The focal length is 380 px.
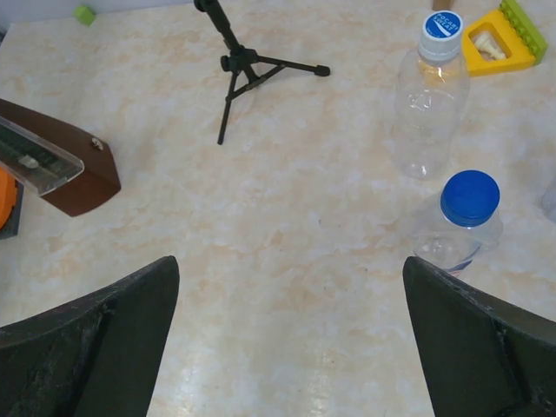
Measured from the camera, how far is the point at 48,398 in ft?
0.237

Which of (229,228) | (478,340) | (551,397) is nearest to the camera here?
(551,397)

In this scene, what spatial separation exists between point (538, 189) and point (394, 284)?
0.195 meters

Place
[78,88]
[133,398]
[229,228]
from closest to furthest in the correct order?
[133,398]
[229,228]
[78,88]

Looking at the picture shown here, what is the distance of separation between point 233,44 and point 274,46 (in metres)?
0.124

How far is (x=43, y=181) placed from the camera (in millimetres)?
523

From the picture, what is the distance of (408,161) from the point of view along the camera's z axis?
42.3cm

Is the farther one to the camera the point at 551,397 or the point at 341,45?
the point at 341,45

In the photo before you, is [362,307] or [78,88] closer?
[362,307]

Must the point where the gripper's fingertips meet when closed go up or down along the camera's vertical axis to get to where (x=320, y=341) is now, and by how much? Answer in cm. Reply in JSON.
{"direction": "down", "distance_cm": 12.9}

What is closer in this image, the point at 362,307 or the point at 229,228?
the point at 362,307

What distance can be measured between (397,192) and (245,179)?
8.05 inches

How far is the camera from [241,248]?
0.489 meters

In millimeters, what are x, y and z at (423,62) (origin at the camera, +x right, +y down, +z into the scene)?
(117, -117, 294)

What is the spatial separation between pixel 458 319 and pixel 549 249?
374 mm

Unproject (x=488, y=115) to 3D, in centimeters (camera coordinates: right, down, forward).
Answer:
(26.3, -11.7, 45.2)

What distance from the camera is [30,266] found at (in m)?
0.583

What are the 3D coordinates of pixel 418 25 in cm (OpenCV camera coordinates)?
(20.3, -26.4, 52.9)

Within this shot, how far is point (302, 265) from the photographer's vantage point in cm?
45.6

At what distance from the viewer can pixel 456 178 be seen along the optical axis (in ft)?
0.688

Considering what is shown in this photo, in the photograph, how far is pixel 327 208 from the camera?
1.550 feet

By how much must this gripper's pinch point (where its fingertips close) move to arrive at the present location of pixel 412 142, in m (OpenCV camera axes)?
(0.133, -0.089, 0.231)

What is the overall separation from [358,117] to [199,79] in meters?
0.274

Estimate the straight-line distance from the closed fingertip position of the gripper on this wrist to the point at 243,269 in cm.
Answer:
33.7

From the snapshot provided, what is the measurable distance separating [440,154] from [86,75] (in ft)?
2.078

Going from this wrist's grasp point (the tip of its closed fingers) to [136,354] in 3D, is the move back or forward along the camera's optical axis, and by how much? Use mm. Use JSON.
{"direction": "back", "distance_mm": 38}

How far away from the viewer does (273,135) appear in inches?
21.07
